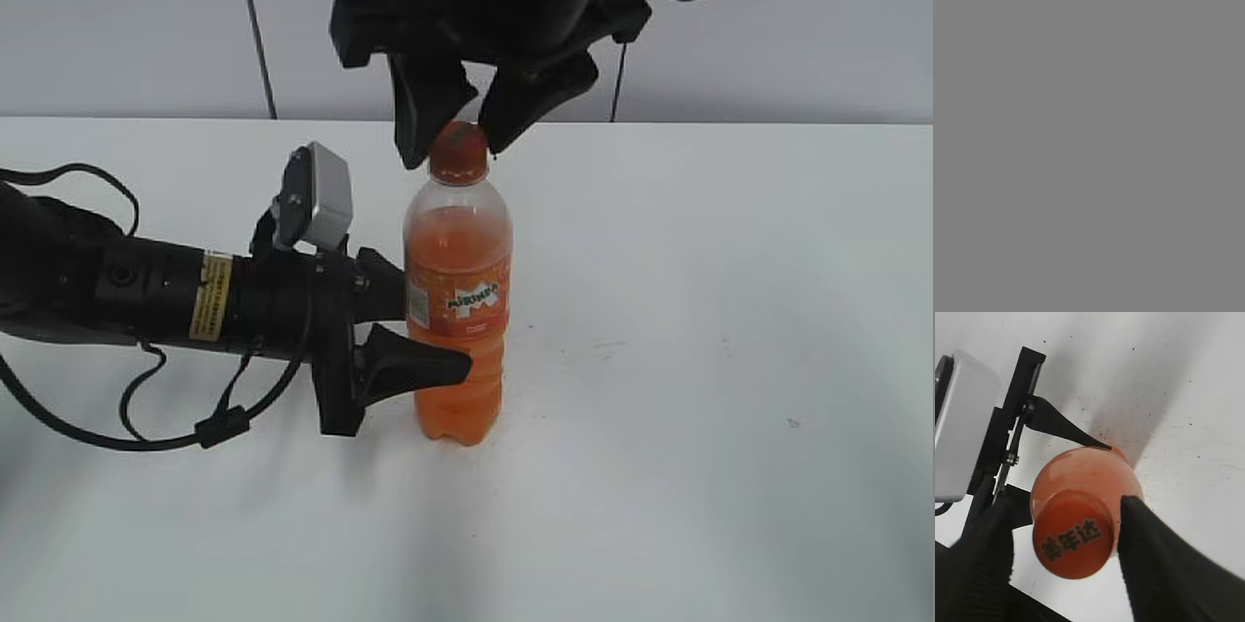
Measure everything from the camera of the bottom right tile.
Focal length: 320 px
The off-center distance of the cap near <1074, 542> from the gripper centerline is 0.1 inches to the right.
